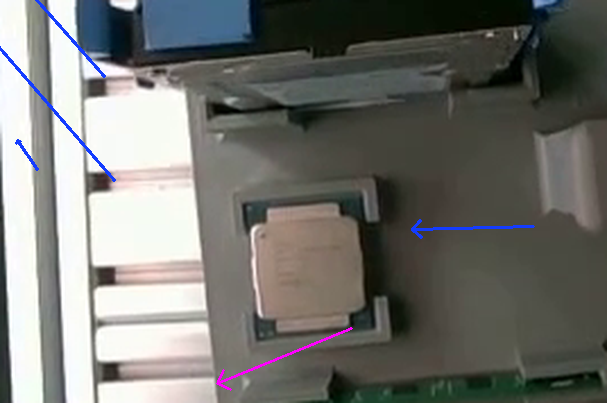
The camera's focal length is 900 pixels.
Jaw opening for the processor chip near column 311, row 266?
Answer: roughly 45 millimetres
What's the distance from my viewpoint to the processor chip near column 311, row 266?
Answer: roughly 352 millimetres
